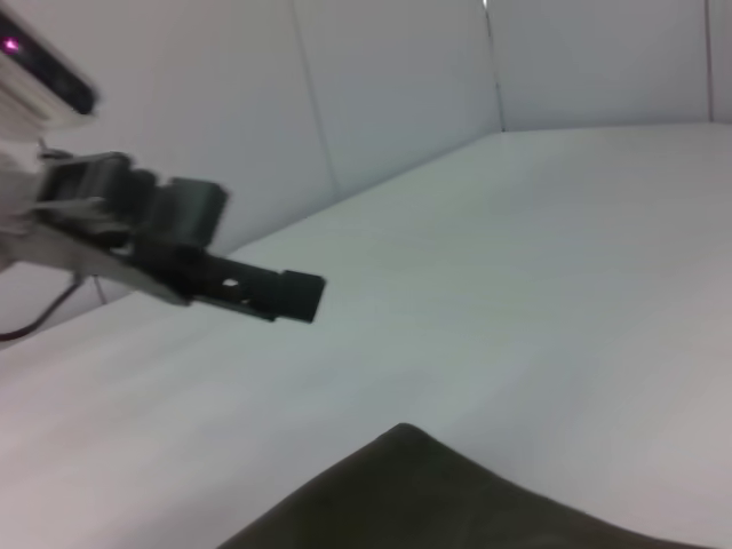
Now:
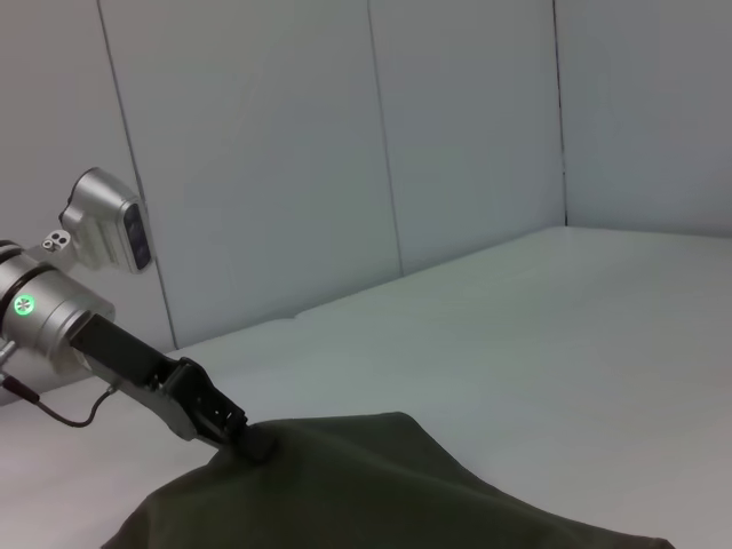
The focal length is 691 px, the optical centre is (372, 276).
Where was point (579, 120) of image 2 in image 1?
[506, 18]
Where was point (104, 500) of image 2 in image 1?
[30, 468]
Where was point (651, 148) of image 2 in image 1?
[581, 39]
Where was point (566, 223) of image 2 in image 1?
[503, 129]
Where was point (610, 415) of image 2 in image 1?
[551, 316]
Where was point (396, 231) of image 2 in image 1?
[327, 155]
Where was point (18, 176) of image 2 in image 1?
out of view
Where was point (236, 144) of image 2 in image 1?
[137, 74]
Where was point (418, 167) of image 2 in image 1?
[342, 83]
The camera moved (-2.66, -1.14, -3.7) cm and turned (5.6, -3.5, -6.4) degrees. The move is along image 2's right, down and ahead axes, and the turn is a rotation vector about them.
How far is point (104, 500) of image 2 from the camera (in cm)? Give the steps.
Same point in image 1: (30, 468)
Lens distortion: small
Without the rotation = (30, 468) rotated by (-5.6, 3.5, 6.4) degrees = (49, 498)
Disparity in x = 49 - 104 = -55 px
Pixels from centre = 49 - 372 = -323 px
Depth = (focal length × move right - pixels from centre × move ahead) / disparity = (691 × (-2.66) - (-323) × (-3.7)) / (-55) = (-1838.06 - 1195.1) / (-55) = -3033.16 / (-55) = 55.1 cm
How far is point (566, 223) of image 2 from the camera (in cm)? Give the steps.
Same point in image 1: (503, 129)
Lens distortion: small
Without the rotation = (503, 129) rotated by (-5.6, 3.5, 6.4) degrees = (557, 214)
Disparity in x = 557 - 566 = -9 px, too small to triangulate
Depth by eye ≈ 129.9 cm
